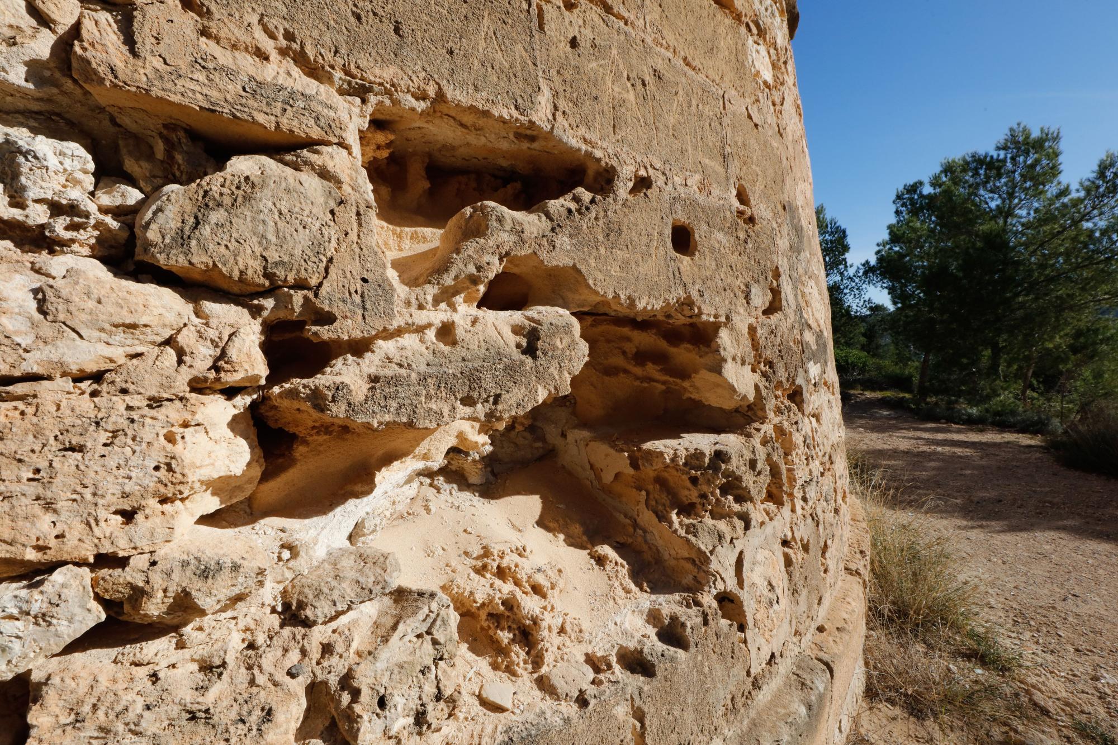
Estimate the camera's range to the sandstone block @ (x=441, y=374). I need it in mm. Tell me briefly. 1010 mm from the camera.
